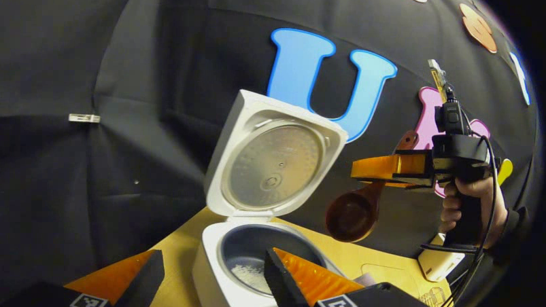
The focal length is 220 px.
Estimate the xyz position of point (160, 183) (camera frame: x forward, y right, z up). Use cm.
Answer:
(69.5, -39.8, -12.4)

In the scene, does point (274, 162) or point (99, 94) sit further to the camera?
point (99, 94)

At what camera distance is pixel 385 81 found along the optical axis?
1.642 ft

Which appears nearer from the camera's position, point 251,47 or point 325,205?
point 251,47

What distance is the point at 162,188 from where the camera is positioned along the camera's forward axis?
70.9cm

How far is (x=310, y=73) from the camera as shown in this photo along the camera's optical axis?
0.528 metres

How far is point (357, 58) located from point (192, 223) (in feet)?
2.193

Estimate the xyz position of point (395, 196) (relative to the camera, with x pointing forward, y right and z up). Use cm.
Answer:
(61.9, 40.7, -14.8)

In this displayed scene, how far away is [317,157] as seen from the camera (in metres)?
0.417

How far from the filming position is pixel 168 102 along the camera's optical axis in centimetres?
61.2

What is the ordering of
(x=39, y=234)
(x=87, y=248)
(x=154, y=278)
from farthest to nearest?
(x=87, y=248)
(x=39, y=234)
(x=154, y=278)

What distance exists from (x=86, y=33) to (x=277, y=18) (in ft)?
1.733

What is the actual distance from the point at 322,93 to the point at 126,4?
67.1 centimetres

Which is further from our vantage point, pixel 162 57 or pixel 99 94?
pixel 162 57

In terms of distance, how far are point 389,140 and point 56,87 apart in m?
0.907

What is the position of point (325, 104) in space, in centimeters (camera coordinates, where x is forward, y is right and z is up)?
(55.3, 14.2, 14.4)

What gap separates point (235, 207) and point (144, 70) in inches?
21.39

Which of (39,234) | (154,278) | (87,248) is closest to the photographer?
(154,278)

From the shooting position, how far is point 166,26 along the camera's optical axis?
52.0 cm

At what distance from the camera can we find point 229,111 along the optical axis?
599mm

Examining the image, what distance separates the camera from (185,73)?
1.892 ft

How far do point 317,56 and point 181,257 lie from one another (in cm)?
63.3

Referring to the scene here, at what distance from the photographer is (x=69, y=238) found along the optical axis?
41.1cm
